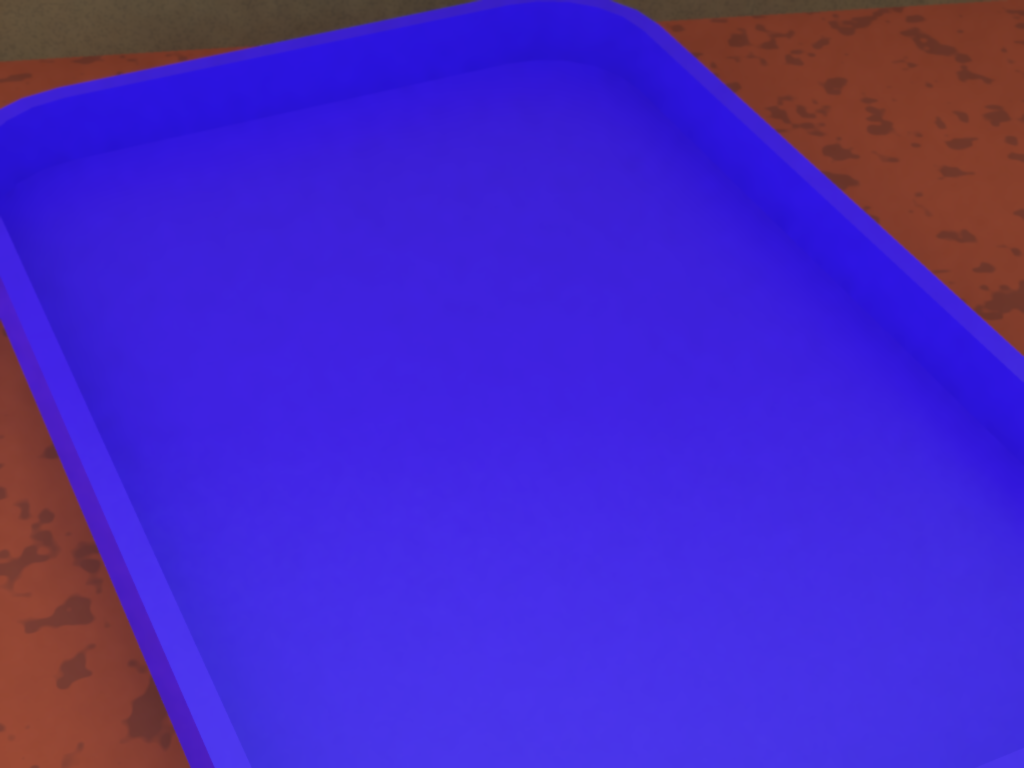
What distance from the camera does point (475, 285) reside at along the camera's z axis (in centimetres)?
33.2

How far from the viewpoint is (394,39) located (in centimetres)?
37.9

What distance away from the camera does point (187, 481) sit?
0.290 m

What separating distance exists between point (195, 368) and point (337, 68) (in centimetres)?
9.2

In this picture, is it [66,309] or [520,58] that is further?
[520,58]

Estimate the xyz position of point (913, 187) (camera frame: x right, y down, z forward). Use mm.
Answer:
(81, -40, 366)

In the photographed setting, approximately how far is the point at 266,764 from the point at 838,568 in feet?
0.303

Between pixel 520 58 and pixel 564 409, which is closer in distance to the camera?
pixel 564 409

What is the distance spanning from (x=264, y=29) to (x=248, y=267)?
89mm

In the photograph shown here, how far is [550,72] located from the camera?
39.3cm

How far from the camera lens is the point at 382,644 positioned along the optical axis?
0.865 feet

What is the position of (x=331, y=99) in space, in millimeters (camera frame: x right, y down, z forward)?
(-38, -60, 381)

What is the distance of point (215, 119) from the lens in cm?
37.1

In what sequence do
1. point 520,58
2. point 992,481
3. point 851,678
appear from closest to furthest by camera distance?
point 851,678, point 992,481, point 520,58

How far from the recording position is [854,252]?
32.7 cm

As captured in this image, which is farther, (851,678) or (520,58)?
(520,58)

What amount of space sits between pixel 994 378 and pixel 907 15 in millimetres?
152

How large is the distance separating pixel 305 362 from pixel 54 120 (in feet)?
0.272

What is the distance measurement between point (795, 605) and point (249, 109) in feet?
0.547

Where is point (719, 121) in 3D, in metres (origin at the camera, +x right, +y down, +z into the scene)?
(0.041, -0.052, 0.359)

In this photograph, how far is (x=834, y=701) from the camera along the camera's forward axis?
0.843 ft

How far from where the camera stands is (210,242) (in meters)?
0.341

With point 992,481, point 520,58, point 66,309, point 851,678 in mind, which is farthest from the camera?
point 520,58
